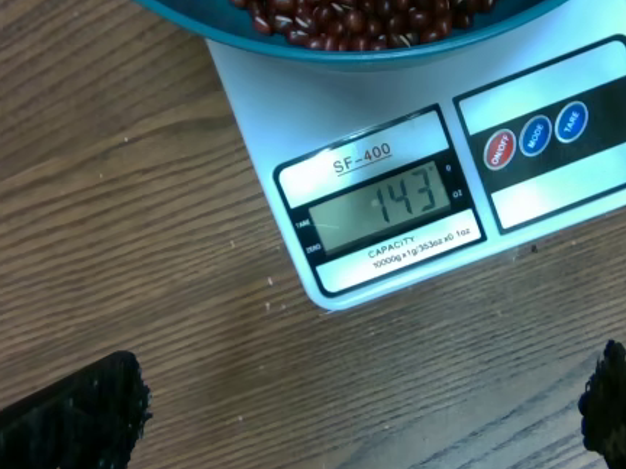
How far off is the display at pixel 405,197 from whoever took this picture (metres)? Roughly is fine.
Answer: About 0.18 m
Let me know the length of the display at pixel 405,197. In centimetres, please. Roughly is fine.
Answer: About 5 cm
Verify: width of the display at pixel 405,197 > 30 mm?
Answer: No
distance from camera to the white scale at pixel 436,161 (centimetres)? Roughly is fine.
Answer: About 18 cm
